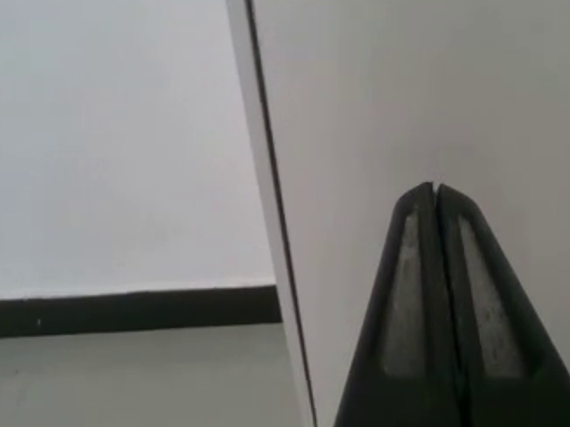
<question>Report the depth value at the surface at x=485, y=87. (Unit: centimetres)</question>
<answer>From the lens, the surface at x=485, y=87 is about 28.0 centimetres away.</answer>
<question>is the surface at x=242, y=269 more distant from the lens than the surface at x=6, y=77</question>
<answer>yes</answer>
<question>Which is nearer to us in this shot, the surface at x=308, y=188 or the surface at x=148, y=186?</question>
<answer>Comparing the surface at x=308, y=188 with the surface at x=148, y=186, the nearer to the camera is the surface at x=308, y=188.</answer>
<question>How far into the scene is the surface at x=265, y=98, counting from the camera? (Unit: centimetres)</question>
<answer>The surface at x=265, y=98 is at a depth of 29.0 centimetres.</answer>
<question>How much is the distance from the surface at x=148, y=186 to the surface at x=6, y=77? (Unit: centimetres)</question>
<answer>The surface at x=6, y=77 lies at a distance from the surface at x=148, y=186 of about 16.8 centimetres.</answer>
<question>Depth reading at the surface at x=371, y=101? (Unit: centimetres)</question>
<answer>From the lens, the surface at x=371, y=101 is about 28.9 centimetres away.</answer>
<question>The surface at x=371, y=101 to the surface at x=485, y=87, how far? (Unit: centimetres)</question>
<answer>The distance of the surface at x=371, y=101 from the surface at x=485, y=87 is about 6.0 centimetres.</answer>
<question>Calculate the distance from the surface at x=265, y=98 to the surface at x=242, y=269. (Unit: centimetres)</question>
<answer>Going straight from the surface at x=265, y=98 to the surface at x=242, y=269 covers 46.6 centimetres.</answer>
